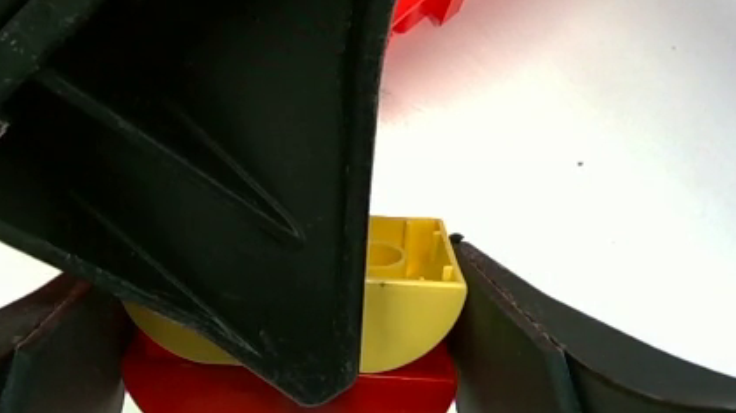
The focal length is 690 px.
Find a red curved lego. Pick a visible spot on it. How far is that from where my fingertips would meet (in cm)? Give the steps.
Where the fingertips would meet: pixel (287, 254), depth ≈ 14.9 cm
Red curved lego: pixel (216, 406), depth ≈ 12.9 cm
Ahead = object depth - fingertip depth = 12.9 - 14.9 = -2.0 cm
Right of the fingertips ≈ -1.3 cm
Down from the fingertips ≈ 2.6 cm
Total distance = √(ahead² + right² + down²) = √((-2.0)² + (-1.3)² + 2.6²) = 3.5 cm
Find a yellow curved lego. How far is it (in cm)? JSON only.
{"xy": [416, 291], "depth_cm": 12.0}
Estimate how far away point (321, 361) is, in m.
0.110
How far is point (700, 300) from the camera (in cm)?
32.7
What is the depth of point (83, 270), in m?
0.096
